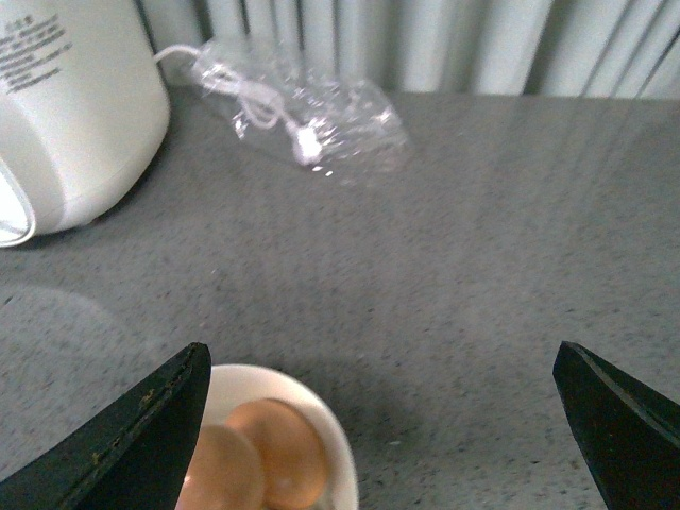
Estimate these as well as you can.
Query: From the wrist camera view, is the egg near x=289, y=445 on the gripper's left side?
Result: Yes
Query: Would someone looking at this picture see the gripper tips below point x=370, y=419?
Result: No
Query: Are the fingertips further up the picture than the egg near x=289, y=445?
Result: Yes
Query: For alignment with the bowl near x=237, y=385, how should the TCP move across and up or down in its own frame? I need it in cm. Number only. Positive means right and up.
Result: [-5.9, -8.7]
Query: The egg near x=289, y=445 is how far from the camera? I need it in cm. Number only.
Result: 18.9
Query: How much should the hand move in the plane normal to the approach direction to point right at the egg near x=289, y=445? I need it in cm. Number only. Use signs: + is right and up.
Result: [-3.1, -9.7]
